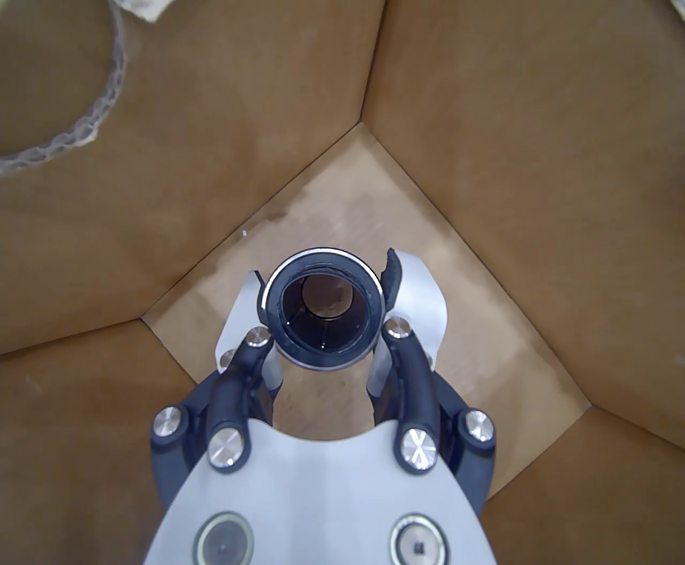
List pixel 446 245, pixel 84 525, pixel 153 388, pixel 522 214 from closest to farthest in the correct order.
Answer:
pixel 84 525
pixel 522 214
pixel 153 388
pixel 446 245

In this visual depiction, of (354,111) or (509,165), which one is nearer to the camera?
(509,165)

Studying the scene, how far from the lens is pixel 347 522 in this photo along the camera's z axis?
0.05m

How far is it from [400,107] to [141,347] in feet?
0.72

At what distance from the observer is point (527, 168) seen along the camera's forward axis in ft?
0.32

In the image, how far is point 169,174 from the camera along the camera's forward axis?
0.09 meters

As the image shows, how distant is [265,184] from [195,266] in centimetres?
8.1

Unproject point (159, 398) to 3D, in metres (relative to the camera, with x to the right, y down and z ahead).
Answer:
(-0.104, 0.076, 0.151)

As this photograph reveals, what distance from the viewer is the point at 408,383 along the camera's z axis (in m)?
0.07

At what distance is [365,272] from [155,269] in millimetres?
118

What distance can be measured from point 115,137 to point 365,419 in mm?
204

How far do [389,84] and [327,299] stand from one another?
134 millimetres

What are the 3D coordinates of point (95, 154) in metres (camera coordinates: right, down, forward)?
(-0.062, -0.032, 0.064)

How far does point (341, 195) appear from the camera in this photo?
0.18m

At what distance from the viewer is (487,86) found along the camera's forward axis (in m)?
0.09

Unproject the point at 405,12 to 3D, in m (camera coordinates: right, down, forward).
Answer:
(0.029, -0.102, 0.091)

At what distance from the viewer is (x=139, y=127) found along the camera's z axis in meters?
0.07

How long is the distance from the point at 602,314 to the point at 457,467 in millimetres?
123

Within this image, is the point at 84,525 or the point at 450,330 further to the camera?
the point at 450,330

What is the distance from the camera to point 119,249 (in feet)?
0.34

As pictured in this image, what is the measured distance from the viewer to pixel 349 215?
0.18 metres

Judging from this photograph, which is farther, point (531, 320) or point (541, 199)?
point (531, 320)

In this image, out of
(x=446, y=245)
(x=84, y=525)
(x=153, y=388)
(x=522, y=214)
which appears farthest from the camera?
(x=446, y=245)
